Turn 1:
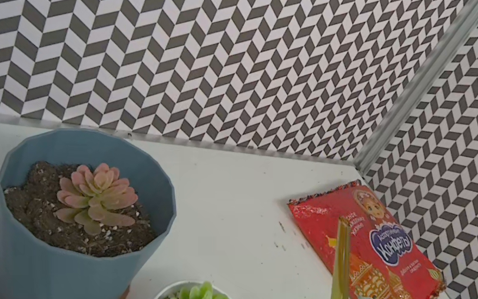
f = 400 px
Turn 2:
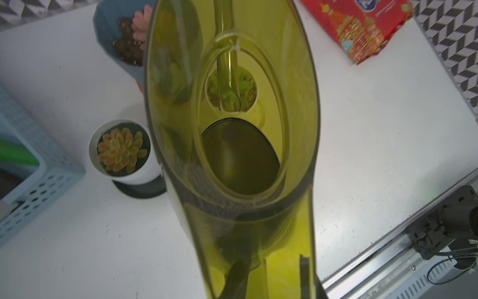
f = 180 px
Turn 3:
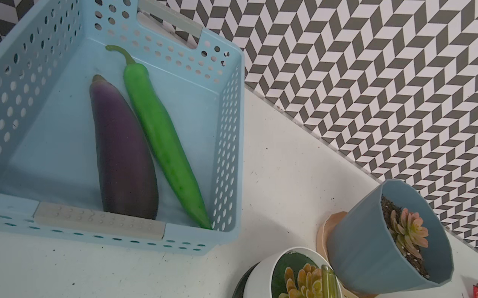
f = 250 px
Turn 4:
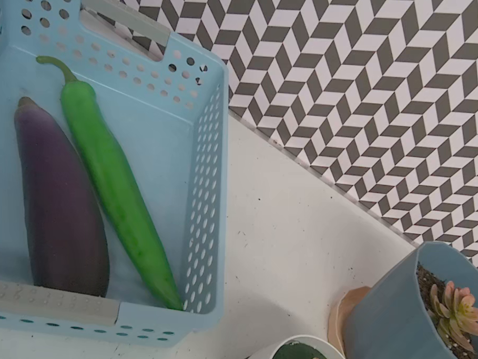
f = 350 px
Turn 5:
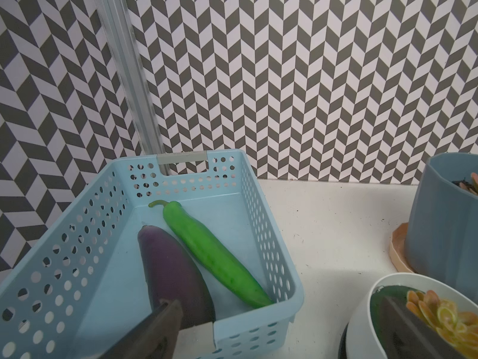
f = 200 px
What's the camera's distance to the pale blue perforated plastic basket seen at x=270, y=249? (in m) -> 0.212
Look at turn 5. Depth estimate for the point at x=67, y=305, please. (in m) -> 0.220
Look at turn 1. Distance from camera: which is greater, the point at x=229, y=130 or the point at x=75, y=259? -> point at x=229, y=130
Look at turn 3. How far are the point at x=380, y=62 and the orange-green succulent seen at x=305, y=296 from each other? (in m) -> 0.385
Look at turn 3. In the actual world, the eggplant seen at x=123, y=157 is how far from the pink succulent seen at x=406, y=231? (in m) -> 0.367
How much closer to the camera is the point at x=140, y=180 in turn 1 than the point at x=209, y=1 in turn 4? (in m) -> 0.066
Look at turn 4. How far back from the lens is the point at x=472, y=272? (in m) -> 0.349
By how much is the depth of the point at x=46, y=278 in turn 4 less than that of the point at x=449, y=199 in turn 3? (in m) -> 0.262
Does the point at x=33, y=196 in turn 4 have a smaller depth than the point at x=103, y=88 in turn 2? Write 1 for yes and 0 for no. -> 1
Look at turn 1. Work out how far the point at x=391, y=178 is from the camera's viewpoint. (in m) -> 0.928
